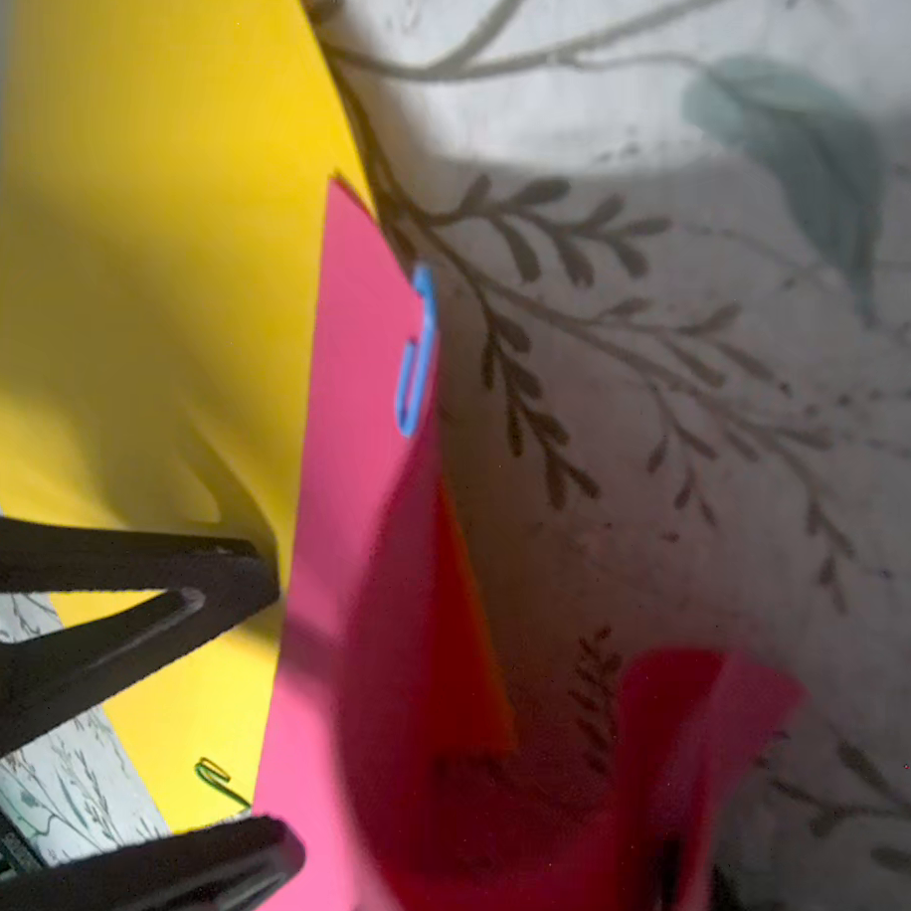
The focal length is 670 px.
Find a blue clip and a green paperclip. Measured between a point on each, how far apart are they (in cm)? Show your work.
Blue clip: pixel (415, 367), depth ≈ 9.3 cm
Green paperclip: pixel (216, 777), depth ≈ 17.9 cm
Gap in the image plane ≈ 11.1 cm
Depth gap = 17.9 − 9.3 = 8.6 cm
Straight-line distance = √(gap in the image plane² + depth gap²) = √(11.1² + 8.6²) = 14.0 cm
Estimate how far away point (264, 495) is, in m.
0.126
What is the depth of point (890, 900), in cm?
7.8
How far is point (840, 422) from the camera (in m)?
0.066
